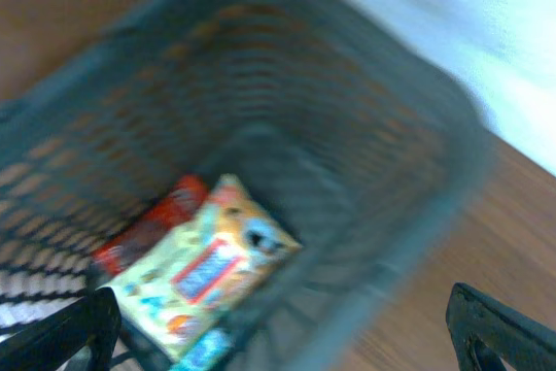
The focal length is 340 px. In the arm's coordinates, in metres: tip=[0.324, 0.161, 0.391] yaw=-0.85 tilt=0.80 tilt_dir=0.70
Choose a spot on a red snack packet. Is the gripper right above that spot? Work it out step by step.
Red snack packet: at (124, 250)
Where the gripper would land: (276, 305)
Error right in the picture ~ -0.203 m
Error up in the picture ~ 0.065 m
Picture right, in the arm's axes = (cos(yaw), sin(yaw)) = (cos(-0.85), sin(-0.85)) = (0.660, -0.751)
Picture up, in the arm's axes = (-sin(yaw), cos(yaw)) = (0.751, 0.660)
Move = error right * picture right + error up * picture up = -0.203 * (0.660, -0.751) + 0.065 * (0.751, 0.660) = (-0.085, 0.195) m
New position = tip + move = (0.324, 0.161) + (-0.085, 0.195) = (0.239, 0.356) m
Length of the move = sqrt((-0.085)**2 + 0.195**2) = 0.213 m
Lined up (within 0.02 m)? 0.213 >= 0.02, so no
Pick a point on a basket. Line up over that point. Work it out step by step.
Basket: at (266, 91)
Where the gripper would land: (276, 305)
Error right in the picture ~ -0.022 m
Error up in the picture ~ 0.278 m
Picture right, in the arm's axes = (cos(yaw), sin(yaw)) = (cos(-0.85), sin(-0.85)) = (0.660, -0.751)
Picture up, in the arm's axes = (-sin(yaw), cos(yaw)) = (0.751, 0.660)
Move = error right * picture right + error up * picture up = -0.022 * (0.660, -0.751) + 0.278 * (0.751, 0.660) = (0.194, 0.200) m
New position = tip + move = (0.324, 0.161) + (0.194, 0.200) = (0.518, 0.361) m
Length of the move = sqrt(0.194**2 + 0.200**2) = 0.279 m
Already lined up (within 0.02 m)? 0.279 >= 0.02, so no
